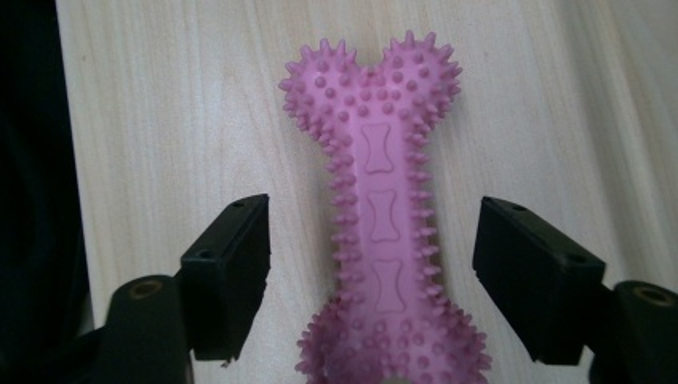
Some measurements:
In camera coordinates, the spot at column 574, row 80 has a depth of 5.2 in.
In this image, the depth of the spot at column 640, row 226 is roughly 5.0 in.
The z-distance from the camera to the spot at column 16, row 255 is 7.6 in.
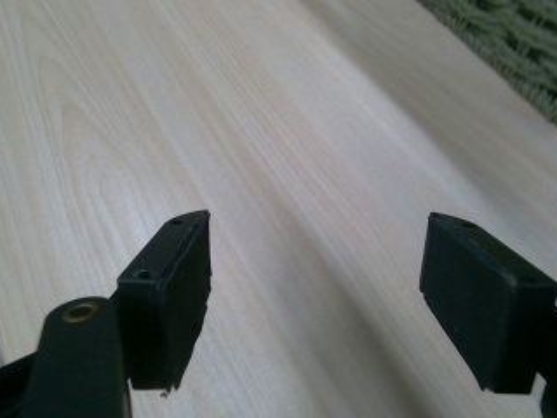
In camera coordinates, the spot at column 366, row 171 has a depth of 6.2 in.
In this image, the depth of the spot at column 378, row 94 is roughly 6.6 in.
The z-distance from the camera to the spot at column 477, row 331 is 3.0 in.
